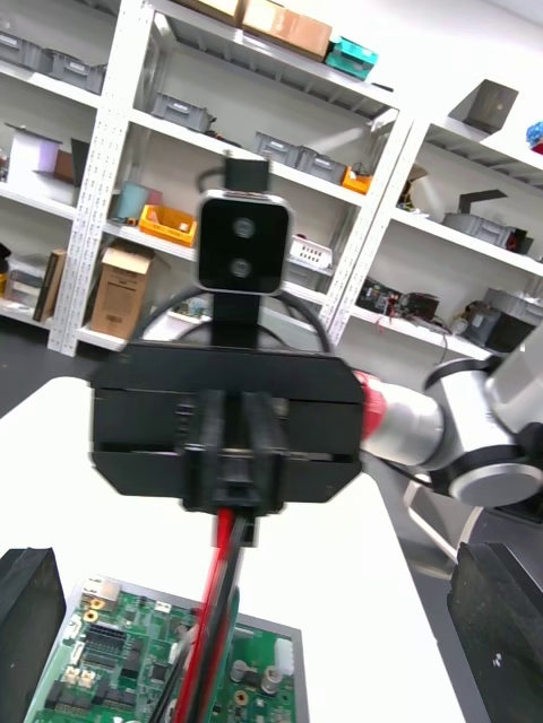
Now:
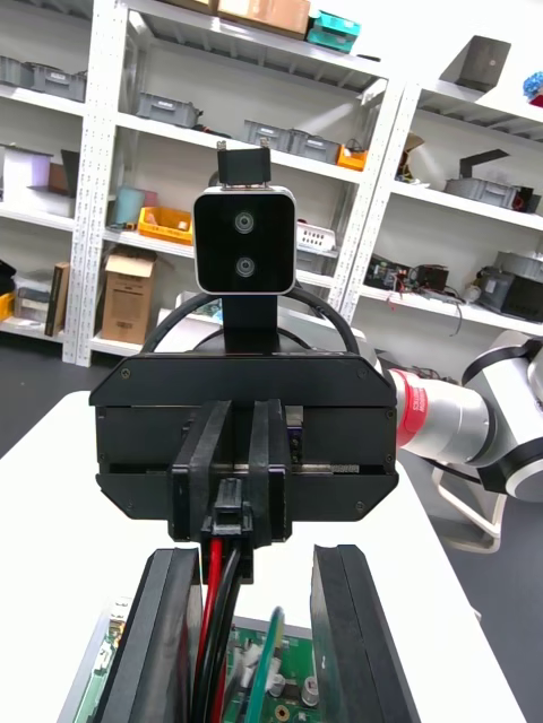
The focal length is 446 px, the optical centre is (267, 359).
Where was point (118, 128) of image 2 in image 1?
[130, 124]
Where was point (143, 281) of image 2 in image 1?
[138, 278]
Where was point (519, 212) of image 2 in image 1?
[511, 252]
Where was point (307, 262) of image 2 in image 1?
[302, 277]
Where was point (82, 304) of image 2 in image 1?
[74, 293]
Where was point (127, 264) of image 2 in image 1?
[124, 259]
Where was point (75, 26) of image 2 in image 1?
[100, 20]
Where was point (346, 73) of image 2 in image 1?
[360, 99]
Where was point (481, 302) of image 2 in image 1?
[467, 335]
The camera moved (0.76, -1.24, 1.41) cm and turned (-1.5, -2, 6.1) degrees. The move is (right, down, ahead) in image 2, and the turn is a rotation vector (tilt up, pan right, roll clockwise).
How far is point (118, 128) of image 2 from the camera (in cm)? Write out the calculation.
Same point in image 1: (130, 124)
Lens distortion: small
Corrected for the turn = (130, 124) rotated by (1.5, 2, -6.1) degrees = (120, 127)
Disparity in x = 120 - 118 = 2 px, too small to triangulate
Estimated depth ≈ 215.2 cm
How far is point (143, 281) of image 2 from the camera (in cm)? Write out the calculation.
Same point in image 1: (138, 278)
Lens distortion: small
Corrected for the turn = (138, 278) rotated by (1.5, 2, -6.1) degrees = (146, 280)
Disparity in x = 146 - 143 = 3 px, too small to triangulate
Estimated depth ≈ 239.0 cm
